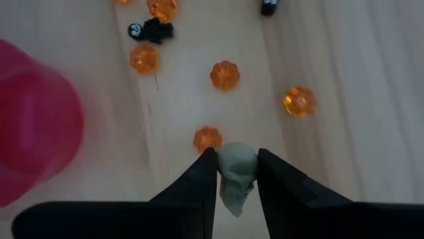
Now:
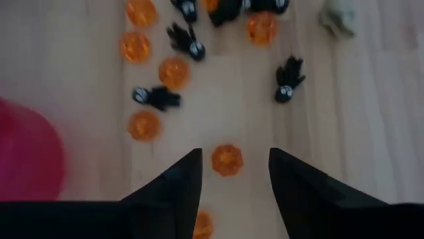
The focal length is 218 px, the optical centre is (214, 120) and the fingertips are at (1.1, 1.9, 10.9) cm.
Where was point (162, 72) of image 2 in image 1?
[151, 6]
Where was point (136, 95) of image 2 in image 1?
[131, 31]
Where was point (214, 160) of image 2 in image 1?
[213, 78]
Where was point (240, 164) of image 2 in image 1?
[237, 76]
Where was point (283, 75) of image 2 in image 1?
out of view
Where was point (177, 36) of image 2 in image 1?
out of view
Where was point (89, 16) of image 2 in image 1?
out of view
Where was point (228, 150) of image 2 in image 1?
[225, 66]
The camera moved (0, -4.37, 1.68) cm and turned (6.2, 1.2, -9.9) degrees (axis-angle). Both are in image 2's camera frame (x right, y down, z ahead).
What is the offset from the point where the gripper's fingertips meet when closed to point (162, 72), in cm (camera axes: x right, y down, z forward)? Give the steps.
Match in image 1: (151, 6)
Lens distortion: small
With the camera's turn undone = (151, 6) rotated by (-6.2, -1.2, 9.9) degrees = (167, 25)
Disparity in y = 25 − 72 = -47 px
Pixels from centre = 25 − 120 = -95 px
Depth = (focal length × move down − pixels from centre × move ahead) / disparity = (218 × (-4.37) − (-95) × 1.68) / (-47) = (-952.66 − (-159.6)) / (-47) = -793.06 / (-47) = 16.9 cm
Right of the camera = (x − centre x) × depth / focal length = (162 − 214) × 16.9 / 218 = -4.0 cm
Down from the camera = (y − centre y) × depth / focal length = (72 − 120) × 16.9 / 218 = -3.7 cm
Offset = (right, down, depth) − fingertips = (-4.0, -3.7, 16.9) − (1.1, 1.9, 10.9) = (-5.1, -5.6, 6.0) cm
If I closed now, would that point be between the fingertips? no
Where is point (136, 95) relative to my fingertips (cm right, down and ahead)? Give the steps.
Match in image 1: (131, 31)
Lens distortion: small
With the camera's turn undone = (131, 31) rotated by (-6.2, -1.2, 9.9) degrees = (143, 44)
Disparity in y = 44 − 95 = -51 px
Pixels from centre = 44 − 120 = -76 px
Depth = (focal length × move down − pixels from centre × move ahead) / disparity = (218 × (-4.37) − (-76) × 1.68) / (-51) = (-952.66 − (-127.68)) / (-51) = -824.98 / (-51) = 16.2 cm
Right of the camera = (x − centre x) × depth / focal length = (136 − 214) × 16.2 / 218 = -5.8 cm
Down from the camera = (y − centre y) × depth / focal length = (95 − 120) × 16.2 / 218 = -1.9 cm
Offset = (right, down, depth) − fingertips = (-5.8, -1.9, 16.2) − (1.1, 1.9, 10.9) = (-6.9, -3.8, 5.3) cm
If I closed now, would that point be between the fingertips? no
